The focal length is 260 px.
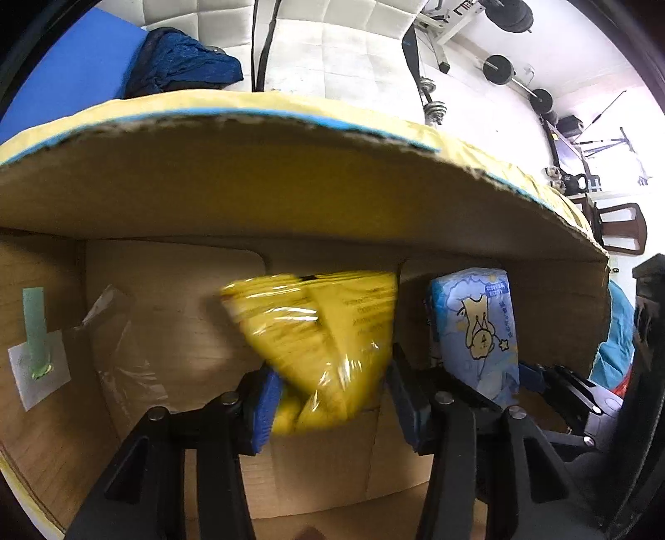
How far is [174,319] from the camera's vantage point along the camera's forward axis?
11.8 cm

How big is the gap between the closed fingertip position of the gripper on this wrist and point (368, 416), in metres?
0.07

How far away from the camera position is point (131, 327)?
0.11 metres

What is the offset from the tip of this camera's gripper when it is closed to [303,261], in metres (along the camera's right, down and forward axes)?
(-0.015, -0.046, 0.003)

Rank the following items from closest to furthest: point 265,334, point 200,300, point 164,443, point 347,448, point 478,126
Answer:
1. point 164,443
2. point 265,334
3. point 200,300
4. point 347,448
5. point 478,126

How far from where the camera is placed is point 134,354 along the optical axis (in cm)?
11.0

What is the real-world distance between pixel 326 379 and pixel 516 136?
213.4 centimetres

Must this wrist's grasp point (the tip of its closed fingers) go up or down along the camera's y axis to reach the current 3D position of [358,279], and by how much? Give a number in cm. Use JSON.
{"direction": "up", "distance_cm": 3.6}

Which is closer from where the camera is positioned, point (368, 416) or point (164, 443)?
point (164, 443)

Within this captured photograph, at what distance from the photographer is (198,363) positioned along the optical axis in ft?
0.40

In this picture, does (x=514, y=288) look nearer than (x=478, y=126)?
Yes

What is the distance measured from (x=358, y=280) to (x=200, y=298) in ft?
0.27

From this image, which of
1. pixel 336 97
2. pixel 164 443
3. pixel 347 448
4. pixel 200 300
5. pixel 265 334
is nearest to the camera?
pixel 164 443

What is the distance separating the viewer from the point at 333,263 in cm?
13.8

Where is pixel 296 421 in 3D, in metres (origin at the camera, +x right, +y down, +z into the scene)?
(-0.016, 0.063, 0.103)

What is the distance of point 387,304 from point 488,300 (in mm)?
66

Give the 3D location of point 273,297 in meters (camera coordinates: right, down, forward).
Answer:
(-0.024, 0.006, 0.104)

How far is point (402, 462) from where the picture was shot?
0.579ft

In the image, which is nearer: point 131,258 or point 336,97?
point 131,258

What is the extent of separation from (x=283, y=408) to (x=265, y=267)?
0.232ft

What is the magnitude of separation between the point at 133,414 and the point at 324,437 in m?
0.13

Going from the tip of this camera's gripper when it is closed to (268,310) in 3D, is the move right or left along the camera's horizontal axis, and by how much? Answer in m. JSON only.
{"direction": "left", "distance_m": 0.026}

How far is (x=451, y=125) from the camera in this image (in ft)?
3.49

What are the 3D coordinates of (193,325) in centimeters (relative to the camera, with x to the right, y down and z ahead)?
(-7.5, 2.3, 12.2)

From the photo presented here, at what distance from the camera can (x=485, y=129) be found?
1.16m

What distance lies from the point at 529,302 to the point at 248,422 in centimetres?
21.0

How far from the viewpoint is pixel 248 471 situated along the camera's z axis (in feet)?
0.45
